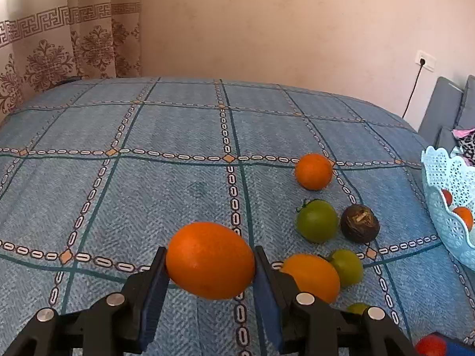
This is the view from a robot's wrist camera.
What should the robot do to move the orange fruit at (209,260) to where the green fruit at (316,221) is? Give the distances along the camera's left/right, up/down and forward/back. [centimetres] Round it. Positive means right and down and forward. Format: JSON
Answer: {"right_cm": 8, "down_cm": -1, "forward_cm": 8}
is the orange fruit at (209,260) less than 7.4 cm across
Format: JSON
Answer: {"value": true}
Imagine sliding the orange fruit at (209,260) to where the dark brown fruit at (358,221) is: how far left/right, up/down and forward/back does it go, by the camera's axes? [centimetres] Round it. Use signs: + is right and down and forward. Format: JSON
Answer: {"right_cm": 13, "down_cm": 0, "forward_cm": 8}
